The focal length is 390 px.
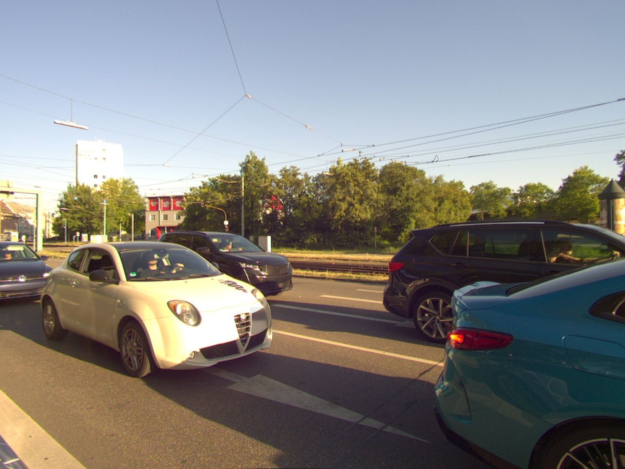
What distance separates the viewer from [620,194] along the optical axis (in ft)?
92.3

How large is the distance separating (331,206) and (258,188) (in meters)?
17.8

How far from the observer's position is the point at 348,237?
48254 millimetres

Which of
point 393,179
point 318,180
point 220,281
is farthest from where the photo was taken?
point 318,180

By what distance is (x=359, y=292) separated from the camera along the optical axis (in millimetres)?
10862

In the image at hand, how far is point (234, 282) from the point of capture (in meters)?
4.94

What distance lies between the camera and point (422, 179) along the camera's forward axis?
50.3 meters

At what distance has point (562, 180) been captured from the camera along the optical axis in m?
79.1

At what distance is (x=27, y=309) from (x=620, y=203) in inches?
1345

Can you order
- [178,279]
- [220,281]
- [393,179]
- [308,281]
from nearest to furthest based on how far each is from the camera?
[178,279], [220,281], [308,281], [393,179]

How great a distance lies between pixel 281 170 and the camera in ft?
187

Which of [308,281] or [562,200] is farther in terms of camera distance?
[562,200]

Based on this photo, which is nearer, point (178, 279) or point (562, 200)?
point (178, 279)

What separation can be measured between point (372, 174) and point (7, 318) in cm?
4368

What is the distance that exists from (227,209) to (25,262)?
2296 inches

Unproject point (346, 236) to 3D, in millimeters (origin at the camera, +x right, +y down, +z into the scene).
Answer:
(4167, 228, 48614)

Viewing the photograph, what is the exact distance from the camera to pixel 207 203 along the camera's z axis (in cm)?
6218

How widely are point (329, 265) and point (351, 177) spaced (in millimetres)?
30385

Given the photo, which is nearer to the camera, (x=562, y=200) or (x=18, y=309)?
(x=18, y=309)

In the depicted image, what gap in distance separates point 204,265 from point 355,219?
41.2 metres

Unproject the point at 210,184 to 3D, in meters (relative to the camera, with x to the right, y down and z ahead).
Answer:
(-18.03, -8.62, 67.76)

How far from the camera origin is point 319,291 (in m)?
11.0

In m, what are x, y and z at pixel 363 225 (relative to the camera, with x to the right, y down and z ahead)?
(6.19, -1.10, 48.18)
